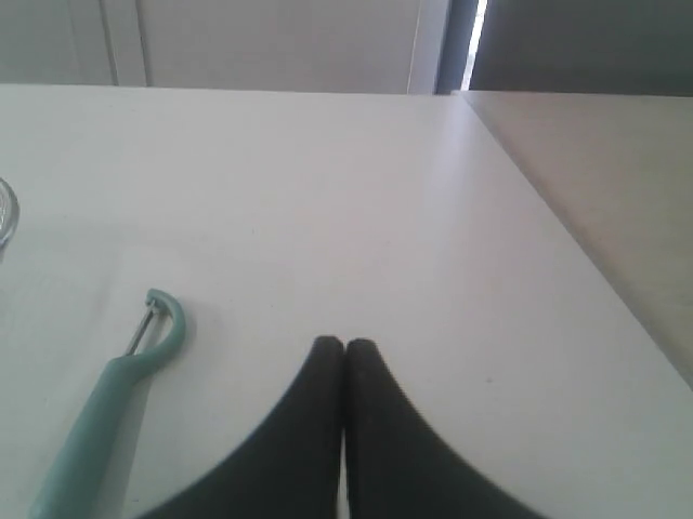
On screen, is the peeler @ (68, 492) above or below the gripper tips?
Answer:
Below
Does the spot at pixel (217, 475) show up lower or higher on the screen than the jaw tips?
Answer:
Lower
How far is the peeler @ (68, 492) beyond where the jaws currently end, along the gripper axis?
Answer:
82 millimetres
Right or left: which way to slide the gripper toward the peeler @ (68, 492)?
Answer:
Left
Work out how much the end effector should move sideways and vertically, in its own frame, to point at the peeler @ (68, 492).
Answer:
Left 120 millimetres, down 117 millimetres
